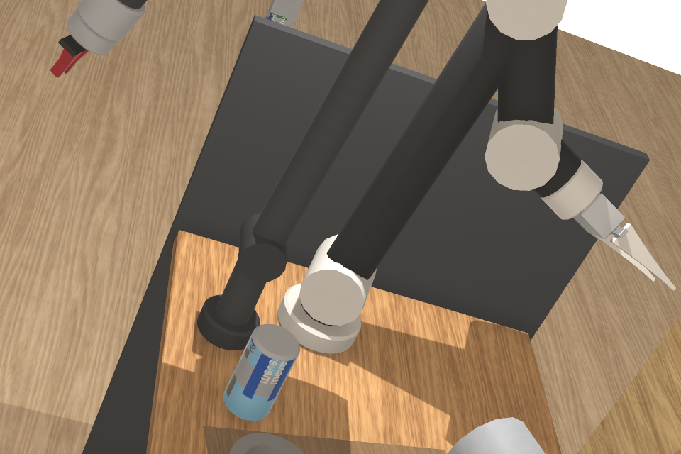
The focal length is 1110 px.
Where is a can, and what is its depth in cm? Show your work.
Location: (261, 372)
Edges: (238, 417), (283, 327)
Size in the image = √((283 − 238)² + (417 − 327)²) = 101 px
True size ≈ 13.3 cm
Distance from the camera = focal length × true size / size in the image = 1110 × 13.3 / 101 = 146.2 cm
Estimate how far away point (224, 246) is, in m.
1.76
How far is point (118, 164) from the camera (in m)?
3.35
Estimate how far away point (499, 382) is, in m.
1.76
